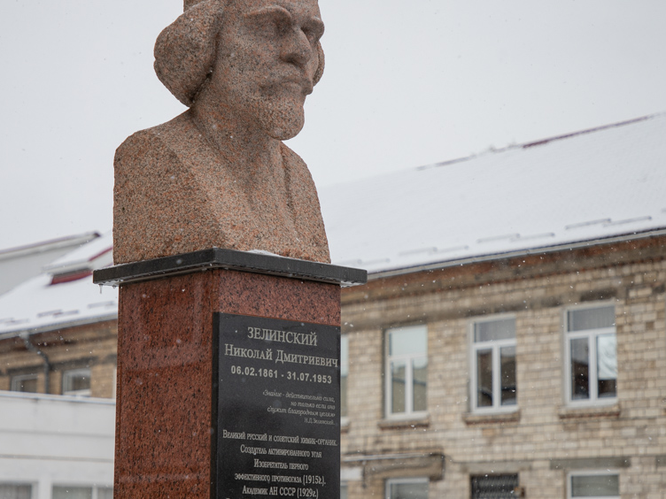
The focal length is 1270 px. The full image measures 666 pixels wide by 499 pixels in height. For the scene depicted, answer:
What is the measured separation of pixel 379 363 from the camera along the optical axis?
20808 mm

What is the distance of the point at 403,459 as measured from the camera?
20.1 metres

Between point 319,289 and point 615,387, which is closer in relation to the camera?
point 319,289

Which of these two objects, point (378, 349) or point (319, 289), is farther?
point (378, 349)

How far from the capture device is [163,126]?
19.3ft

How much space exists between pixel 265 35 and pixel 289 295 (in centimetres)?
120

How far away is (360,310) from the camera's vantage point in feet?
69.5

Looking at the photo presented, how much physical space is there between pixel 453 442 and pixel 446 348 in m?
1.49

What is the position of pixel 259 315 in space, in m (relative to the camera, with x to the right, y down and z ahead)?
(-0.32, 0.28, 5.45)

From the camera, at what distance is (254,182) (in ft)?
19.4

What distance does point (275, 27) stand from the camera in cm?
578

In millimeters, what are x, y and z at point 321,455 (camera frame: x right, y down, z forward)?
(-52, 895, 5482)

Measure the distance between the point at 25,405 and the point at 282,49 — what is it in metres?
15.6

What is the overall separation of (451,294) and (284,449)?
14.8 meters

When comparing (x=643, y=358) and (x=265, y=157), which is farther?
(x=643, y=358)

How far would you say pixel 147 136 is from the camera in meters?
5.86

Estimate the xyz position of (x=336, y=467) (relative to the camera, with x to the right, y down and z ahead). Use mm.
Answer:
(14, 961, 5552)

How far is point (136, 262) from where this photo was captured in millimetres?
5619

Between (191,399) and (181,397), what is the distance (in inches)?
2.8

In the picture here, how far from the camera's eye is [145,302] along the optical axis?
5.62 meters

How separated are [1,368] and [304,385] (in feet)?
74.8
